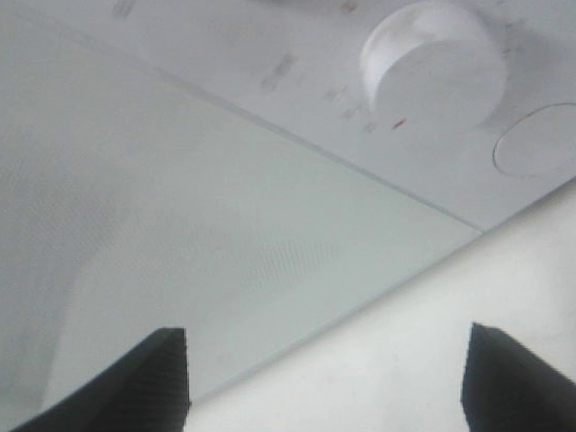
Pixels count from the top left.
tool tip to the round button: 0.12 metres
